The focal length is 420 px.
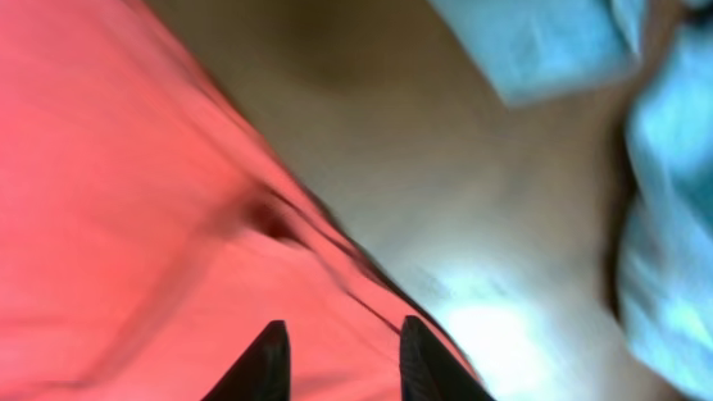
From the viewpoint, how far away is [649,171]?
147 millimetres

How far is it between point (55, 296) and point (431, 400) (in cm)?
21.0

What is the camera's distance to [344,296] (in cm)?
19.0

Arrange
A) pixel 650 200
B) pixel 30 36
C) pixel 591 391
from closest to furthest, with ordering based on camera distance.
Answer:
pixel 650 200, pixel 30 36, pixel 591 391

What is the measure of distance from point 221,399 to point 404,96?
132mm

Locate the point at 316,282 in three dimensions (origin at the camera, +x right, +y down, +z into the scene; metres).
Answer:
(-0.019, 0.037, 0.189)

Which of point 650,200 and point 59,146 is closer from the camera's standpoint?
point 650,200

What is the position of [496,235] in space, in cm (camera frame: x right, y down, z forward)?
(5.9, 1.5, 17.8)

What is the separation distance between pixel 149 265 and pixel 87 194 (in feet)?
0.140

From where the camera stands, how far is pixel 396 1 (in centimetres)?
15.6

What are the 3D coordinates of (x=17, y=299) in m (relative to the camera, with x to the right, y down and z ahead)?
(-0.171, 0.050, 0.203)

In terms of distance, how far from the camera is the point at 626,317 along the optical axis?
0.169 metres

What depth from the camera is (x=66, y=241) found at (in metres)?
0.192

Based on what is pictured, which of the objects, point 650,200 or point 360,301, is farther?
point 360,301

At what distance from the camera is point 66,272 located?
19.7cm

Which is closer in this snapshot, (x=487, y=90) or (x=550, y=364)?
(x=487, y=90)

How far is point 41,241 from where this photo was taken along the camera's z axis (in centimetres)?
19.3

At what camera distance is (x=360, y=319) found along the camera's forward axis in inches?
7.58

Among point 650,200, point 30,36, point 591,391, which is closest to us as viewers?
point 650,200

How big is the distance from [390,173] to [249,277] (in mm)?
81

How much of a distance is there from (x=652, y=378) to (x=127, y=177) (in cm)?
25.2

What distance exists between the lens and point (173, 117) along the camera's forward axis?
0.567 feet

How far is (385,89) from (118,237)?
13.9 centimetres
